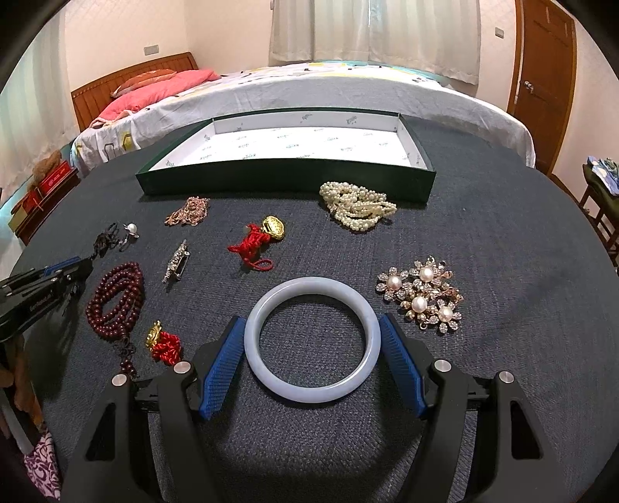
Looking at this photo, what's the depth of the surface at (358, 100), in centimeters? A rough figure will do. About 46 centimeters.
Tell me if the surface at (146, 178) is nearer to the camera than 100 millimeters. Nope.
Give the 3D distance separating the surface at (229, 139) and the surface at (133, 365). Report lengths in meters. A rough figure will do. About 0.35 meters.
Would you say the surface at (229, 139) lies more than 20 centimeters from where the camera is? Yep.
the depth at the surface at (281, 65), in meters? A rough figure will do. About 1.42 meters.
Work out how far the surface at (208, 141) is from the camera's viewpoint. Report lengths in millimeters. About 342 millimeters.
